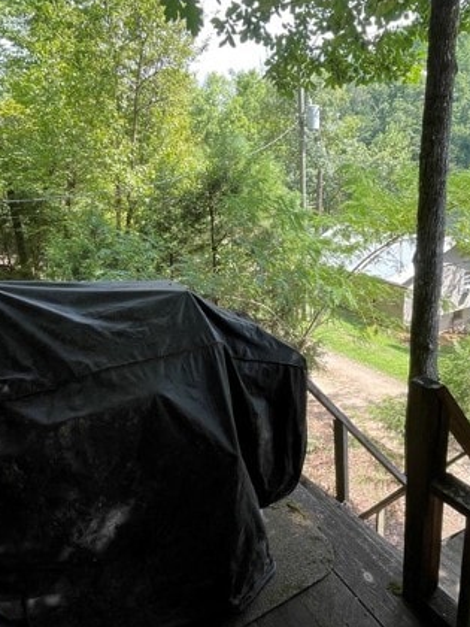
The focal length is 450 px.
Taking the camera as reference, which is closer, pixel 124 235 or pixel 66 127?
pixel 124 235

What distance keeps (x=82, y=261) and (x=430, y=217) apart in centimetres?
503

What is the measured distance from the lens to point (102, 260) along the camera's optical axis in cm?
674

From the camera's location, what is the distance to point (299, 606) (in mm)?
1890

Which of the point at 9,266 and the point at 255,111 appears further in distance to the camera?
the point at 255,111

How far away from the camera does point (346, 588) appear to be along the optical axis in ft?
6.40

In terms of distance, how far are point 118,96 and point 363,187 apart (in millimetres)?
4812

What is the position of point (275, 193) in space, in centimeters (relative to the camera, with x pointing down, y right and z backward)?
(-186, 66, -737)

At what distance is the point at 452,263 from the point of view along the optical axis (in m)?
10.7

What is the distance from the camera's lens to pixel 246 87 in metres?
13.9

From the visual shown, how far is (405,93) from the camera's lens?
777 inches

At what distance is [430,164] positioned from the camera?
340cm

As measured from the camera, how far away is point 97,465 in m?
1.56

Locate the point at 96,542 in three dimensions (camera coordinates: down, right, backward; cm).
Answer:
(82, -49, -158)

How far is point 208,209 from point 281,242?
1.26 metres

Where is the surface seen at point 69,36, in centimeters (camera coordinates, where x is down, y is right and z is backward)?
(-467, -280, -827)

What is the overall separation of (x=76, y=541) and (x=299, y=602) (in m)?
1.03

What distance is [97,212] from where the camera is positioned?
7.93 metres

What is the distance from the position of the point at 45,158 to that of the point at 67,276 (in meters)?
3.00

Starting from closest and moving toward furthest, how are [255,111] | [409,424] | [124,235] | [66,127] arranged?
[409,424] < [124,235] < [66,127] < [255,111]

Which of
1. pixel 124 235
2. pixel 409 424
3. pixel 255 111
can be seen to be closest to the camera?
pixel 409 424

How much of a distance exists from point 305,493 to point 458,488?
1202 mm
